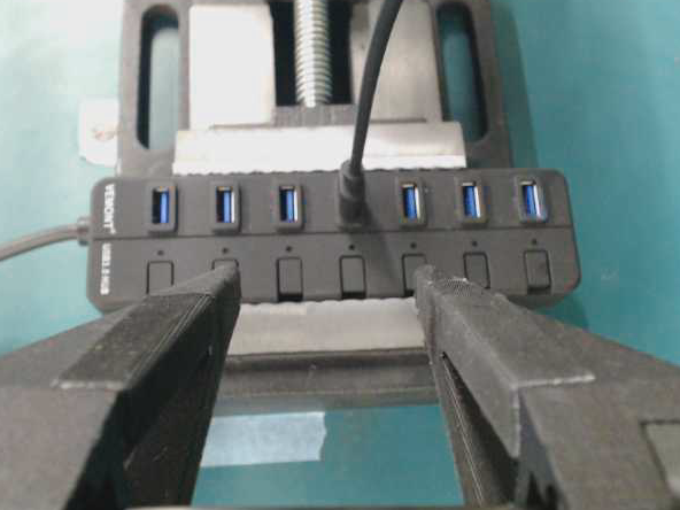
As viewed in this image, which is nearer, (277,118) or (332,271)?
(332,271)

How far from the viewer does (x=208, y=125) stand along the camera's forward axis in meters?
0.29

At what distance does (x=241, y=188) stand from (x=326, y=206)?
0.03m

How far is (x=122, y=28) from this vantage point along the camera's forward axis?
324mm

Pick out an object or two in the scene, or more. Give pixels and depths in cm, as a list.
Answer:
- fixed hub (333, 240): 24.7 cm
- usb (354, 198): 23.5 cm

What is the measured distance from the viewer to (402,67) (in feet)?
0.98

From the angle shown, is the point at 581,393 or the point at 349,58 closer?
the point at 581,393

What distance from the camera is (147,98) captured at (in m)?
0.32

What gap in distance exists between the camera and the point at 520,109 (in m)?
0.33

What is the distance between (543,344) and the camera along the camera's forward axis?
0.311 feet

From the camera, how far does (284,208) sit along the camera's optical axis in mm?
250

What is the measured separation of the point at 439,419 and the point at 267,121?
133 mm

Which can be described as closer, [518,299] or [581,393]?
[581,393]

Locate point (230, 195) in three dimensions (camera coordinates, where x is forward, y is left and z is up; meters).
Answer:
(0.250, 0.037, 0.020)

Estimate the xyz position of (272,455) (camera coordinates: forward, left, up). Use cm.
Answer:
(27.9, 2.5, -7.5)

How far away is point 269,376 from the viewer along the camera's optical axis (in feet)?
0.79

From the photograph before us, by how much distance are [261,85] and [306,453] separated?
14.2 centimetres
